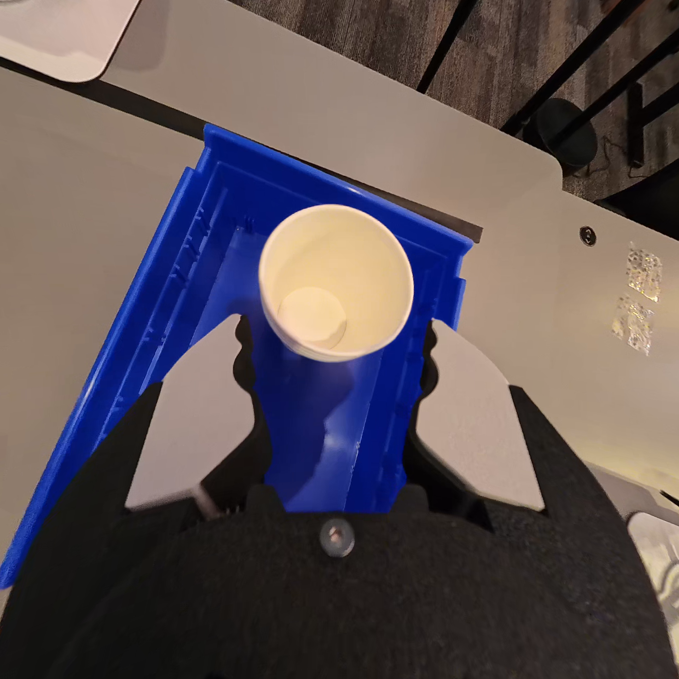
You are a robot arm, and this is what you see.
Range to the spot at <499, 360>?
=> 346 millimetres
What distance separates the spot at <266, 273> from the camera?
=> 150 millimetres
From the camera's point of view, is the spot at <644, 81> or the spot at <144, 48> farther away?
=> The spot at <644, 81>
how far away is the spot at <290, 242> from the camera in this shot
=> 165 millimetres
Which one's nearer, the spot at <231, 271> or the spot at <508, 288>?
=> The spot at <231, 271>
